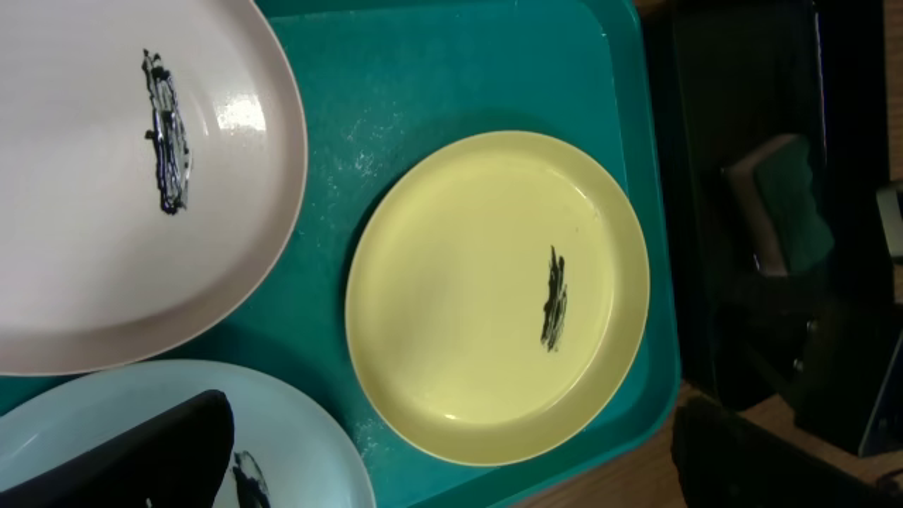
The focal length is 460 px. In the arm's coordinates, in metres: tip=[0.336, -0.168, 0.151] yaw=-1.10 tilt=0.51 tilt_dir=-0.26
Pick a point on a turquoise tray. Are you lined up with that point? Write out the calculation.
Turquoise tray: at (425, 72)
Where the gripper would land: (351, 301)
Gap right in the picture: about 0.041 m
Gap up in the picture: about 0.118 m
Picture right, in the arm's axes = (cos(yaw), sin(yaw)) = (cos(-1.10), sin(-1.10)) = (0.454, -0.891)
Picture up, in the arm's axes = (-sin(yaw), cos(yaw)) = (0.891, 0.454)
Move = gap right * picture right + gap up * picture up = 0.041 * (0.454, -0.891) + 0.118 * (0.891, 0.454) = (0.124, 0.017) m
Goal = tip + move = (0.336, -0.168) + (0.124, 0.017) = (0.460, -0.151) m
Length of the move = sqrt(0.124^2 + 0.017^2) = 0.125 m
Lined up (within 0.02 m)? 0.125 >= 0.02, so no
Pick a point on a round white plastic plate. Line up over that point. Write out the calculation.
Round white plastic plate: at (297, 442)
Where the gripper would land: (351, 301)
Gap right in the picture: about -0.027 m
Gap up in the picture: about -0.070 m
Picture right, in the arm's axes = (cos(yaw), sin(yaw)) = (cos(-1.10), sin(-1.10)) = (0.454, -0.891)
Picture up, in the arm's axes = (-sin(yaw), cos(yaw)) = (0.891, 0.454)
Move = gap right * picture right + gap up * picture up = -0.027 * (0.454, -0.891) + (-0.070) * (0.891, 0.454) = (-0.075, -0.008) m
Goal = tip + move = (0.336, -0.168) + (-0.075, -0.008) = (0.261, -0.176) m
Length of the move = sqrt((-0.075)^2 + (-0.008)^2) = 0.075 m
Lined up to begin with (within 0.02 m)? 0.075 >= 0.02, so no
